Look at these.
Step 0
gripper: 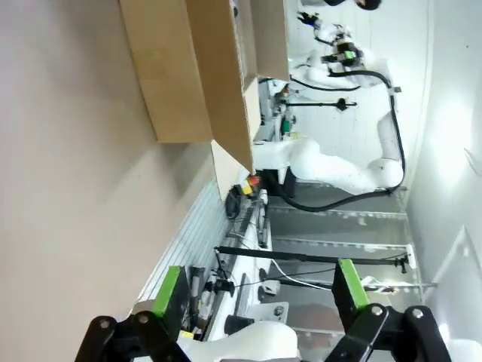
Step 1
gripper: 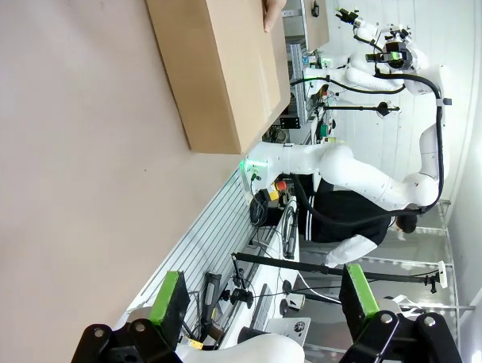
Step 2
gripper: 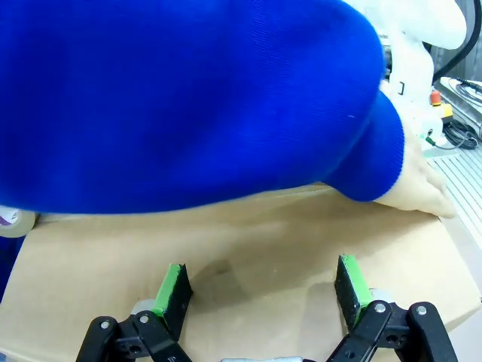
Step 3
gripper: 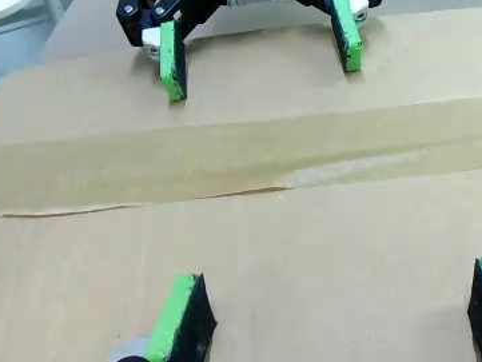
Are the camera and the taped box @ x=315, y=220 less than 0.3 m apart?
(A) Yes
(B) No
A
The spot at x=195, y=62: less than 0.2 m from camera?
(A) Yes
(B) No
B
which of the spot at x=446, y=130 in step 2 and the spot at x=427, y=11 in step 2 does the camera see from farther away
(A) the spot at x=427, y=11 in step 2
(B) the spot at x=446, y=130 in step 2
B
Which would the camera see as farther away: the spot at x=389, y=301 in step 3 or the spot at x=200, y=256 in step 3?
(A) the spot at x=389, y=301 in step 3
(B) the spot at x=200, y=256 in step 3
B
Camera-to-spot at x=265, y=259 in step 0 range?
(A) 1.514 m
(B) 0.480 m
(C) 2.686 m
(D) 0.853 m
A
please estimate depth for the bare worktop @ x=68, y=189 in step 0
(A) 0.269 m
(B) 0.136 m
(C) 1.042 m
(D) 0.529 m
A
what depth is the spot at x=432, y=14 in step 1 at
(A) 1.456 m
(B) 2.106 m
B
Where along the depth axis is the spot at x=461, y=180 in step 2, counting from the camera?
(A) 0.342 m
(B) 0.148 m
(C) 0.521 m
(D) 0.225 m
C
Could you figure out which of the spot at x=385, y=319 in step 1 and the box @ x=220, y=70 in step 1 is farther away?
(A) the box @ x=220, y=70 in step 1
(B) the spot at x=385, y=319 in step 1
A
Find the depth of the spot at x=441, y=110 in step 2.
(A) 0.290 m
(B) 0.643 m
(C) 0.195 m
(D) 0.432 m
B
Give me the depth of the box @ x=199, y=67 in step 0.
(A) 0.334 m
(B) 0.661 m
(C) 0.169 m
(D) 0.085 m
A
